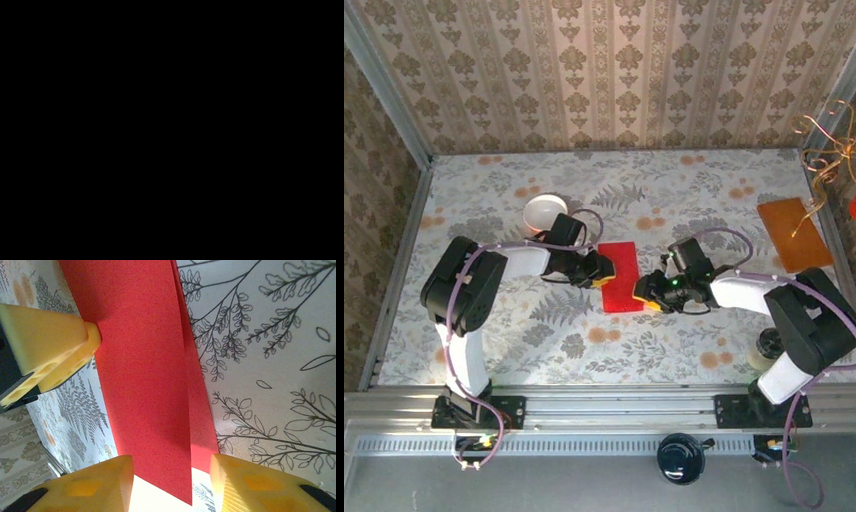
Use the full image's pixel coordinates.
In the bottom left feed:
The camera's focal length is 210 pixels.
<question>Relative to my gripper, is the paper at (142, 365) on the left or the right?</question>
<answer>left</answer>
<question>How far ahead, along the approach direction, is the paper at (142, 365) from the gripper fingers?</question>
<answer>roughly 43 mm</answer>
